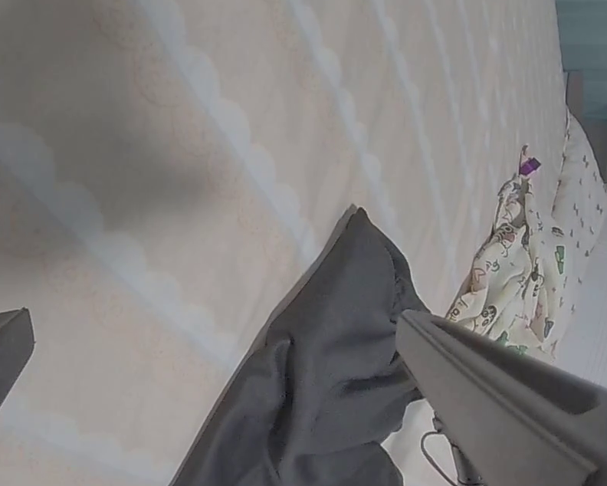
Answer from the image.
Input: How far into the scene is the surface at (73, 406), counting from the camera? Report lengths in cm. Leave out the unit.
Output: 15.3
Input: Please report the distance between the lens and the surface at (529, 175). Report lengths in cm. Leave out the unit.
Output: 70.5
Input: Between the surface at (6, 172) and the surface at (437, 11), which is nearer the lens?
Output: surface at (6, 172)
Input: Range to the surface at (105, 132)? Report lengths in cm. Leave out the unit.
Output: 12.7
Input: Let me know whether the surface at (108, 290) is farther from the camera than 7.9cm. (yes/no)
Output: yes
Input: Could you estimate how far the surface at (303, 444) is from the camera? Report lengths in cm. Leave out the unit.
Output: 26.1
